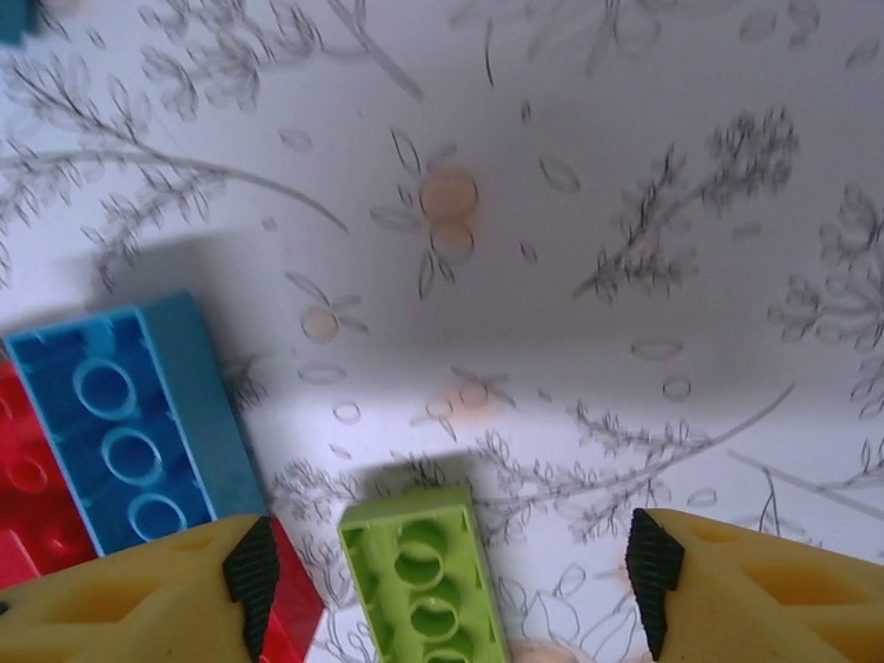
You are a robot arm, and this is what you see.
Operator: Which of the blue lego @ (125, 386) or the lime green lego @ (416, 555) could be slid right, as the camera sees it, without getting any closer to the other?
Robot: The lime green lego
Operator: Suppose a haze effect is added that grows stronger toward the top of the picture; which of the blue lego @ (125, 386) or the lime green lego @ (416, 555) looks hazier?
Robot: The blue lego
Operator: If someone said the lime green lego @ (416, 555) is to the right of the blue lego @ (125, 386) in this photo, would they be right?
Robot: Yes
